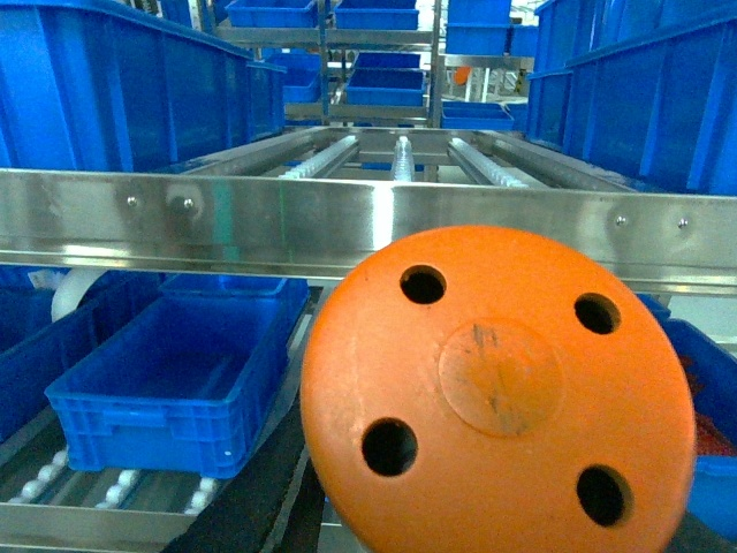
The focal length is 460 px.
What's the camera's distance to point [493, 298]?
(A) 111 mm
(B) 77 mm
B
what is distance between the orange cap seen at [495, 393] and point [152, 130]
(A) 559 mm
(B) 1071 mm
A
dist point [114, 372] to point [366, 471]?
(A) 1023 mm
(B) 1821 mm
A
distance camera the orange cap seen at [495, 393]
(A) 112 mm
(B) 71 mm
B
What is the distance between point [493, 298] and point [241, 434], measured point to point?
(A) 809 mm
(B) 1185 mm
A
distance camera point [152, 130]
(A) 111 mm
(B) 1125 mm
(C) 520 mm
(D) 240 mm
C
